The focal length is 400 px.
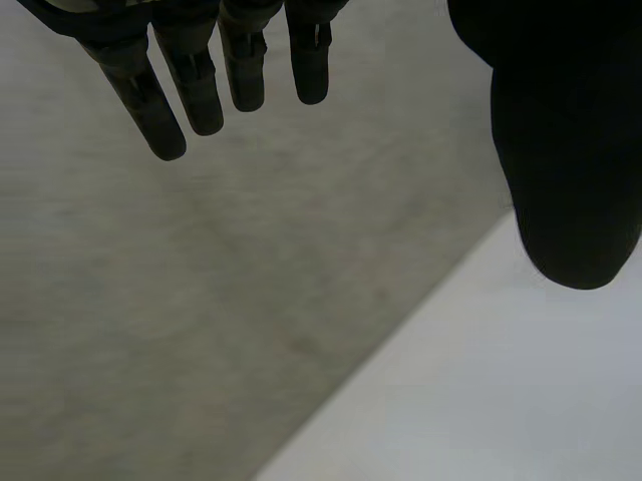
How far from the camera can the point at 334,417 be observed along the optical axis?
61.6 centimetres

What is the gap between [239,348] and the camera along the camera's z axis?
0.633 metres

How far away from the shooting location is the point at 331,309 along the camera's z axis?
713mm

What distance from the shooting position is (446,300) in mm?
736

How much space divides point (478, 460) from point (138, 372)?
0.458m

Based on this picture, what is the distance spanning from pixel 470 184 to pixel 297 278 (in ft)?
1.596

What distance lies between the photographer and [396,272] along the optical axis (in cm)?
78.5

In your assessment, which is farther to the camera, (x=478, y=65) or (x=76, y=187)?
(x=478, y=65)

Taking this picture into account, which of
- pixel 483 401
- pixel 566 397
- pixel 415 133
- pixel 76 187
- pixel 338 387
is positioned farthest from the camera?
pixel 415 133

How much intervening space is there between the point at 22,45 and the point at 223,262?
16.83 inches

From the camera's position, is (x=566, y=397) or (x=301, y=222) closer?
(x=566, y=397)

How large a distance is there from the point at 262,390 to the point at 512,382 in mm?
377

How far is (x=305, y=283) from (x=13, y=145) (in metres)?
0.477

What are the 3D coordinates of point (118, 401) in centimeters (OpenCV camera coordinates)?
(-28.6, 22.2, 55.1)

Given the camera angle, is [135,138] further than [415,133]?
No

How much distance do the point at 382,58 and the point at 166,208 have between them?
22.35 inches

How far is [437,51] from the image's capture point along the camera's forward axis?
0.933 m

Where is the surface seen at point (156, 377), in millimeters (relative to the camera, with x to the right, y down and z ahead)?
(-243, 196, 576)

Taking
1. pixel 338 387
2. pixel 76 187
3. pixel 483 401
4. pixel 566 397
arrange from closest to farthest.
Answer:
pixel 566 397 → pixel 483 401 → pixel 76 187 → pixel 338 387

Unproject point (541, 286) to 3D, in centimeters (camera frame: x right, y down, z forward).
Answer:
(32.3, 6.2, 57.6)

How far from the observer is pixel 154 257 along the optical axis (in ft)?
1.970

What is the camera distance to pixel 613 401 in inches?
13.64

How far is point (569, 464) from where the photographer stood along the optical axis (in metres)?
0.321
